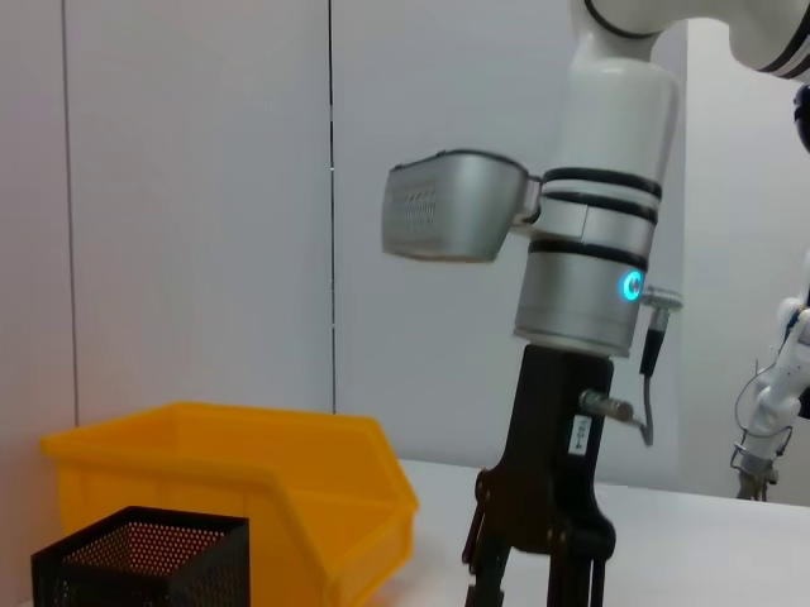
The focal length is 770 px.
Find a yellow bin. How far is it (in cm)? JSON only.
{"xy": [322, 490], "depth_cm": 56.4}
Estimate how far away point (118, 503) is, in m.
0.484
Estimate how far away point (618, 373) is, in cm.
81.7
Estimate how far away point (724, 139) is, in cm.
214.1
